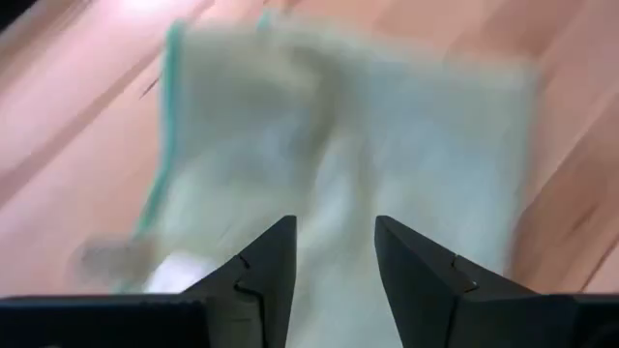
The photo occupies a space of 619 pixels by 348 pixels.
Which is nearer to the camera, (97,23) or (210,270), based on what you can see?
(210,270)

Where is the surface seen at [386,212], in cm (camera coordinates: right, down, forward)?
(4.0, 1.9, 16.8)

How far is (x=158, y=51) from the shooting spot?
0.196 metres

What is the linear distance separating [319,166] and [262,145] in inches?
1.38

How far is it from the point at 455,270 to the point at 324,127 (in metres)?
0.125

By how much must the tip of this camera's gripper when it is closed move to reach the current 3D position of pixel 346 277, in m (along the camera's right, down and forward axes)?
(0.008, 0.033, 0.053)

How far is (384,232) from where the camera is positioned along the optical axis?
94mm

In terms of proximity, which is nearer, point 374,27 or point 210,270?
point 210,270

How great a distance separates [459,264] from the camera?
0.230ft

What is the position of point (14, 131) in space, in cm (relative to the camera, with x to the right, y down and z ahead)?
(-18.3, -2.8, 19.1)

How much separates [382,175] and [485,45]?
10.1cm

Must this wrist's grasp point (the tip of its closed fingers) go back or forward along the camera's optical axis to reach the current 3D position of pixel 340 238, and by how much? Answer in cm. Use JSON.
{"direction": "forward", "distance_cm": 5.7}

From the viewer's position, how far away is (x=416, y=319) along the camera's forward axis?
0.247 ft

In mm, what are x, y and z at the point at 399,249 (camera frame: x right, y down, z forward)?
(23, 19, 83)

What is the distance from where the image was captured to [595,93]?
0.175 metres

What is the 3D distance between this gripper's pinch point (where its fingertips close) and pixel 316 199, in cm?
6.3

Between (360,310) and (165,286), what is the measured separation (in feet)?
0.339

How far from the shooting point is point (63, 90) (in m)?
0.194

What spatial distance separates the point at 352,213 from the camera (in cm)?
16.9

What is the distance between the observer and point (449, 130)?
175 millimetres

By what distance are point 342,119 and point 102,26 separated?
17.0cm

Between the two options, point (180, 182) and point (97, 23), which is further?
point (97, 23)

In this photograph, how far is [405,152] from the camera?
0.571 feet

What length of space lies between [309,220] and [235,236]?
0.041 metres

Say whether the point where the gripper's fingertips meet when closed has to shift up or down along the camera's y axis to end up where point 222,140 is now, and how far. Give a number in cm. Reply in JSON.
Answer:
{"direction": "up", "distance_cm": 4.0}
